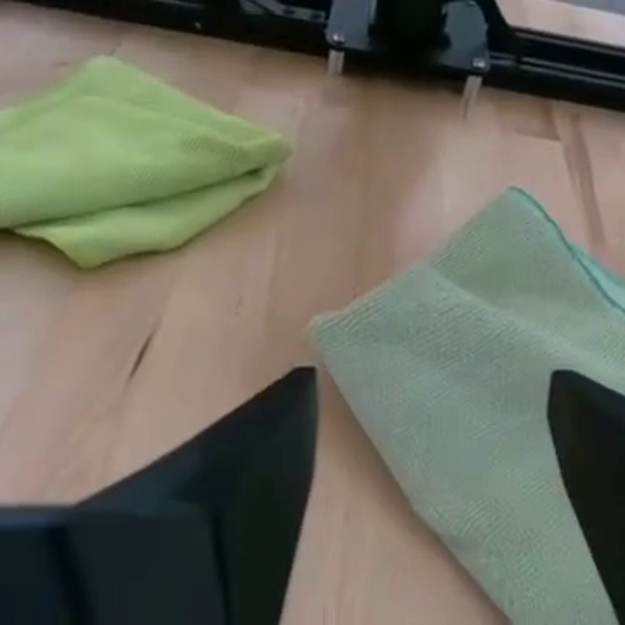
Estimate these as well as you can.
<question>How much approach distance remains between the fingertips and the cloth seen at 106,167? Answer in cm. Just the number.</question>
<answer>19.2</answer>
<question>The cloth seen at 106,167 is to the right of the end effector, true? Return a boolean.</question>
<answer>false</answer>
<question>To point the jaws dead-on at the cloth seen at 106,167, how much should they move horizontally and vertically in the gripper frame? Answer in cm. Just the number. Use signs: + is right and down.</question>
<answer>[-14.7, -2.3]</answer>
